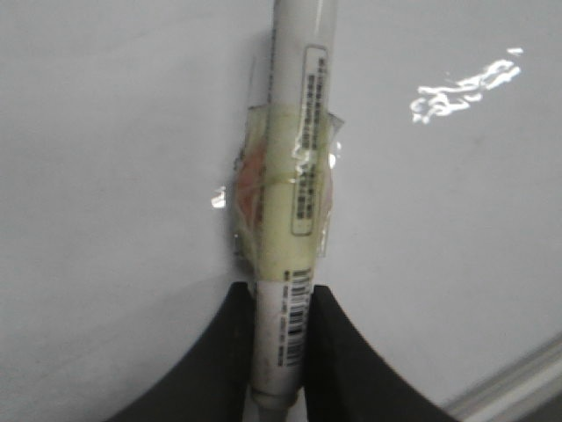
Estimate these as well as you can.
What is the distance between the camera and the marker at (293, 157) (inches)? Round it.

4 inches

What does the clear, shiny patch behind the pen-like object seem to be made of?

It seems to be made of thin, clear plastic.

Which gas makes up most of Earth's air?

Nitrogen.

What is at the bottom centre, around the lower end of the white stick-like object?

It looks like the dark jaws of a gripper.

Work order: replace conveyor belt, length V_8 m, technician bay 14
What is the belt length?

The belt length is V_8 m.

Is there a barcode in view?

Yes, there is.

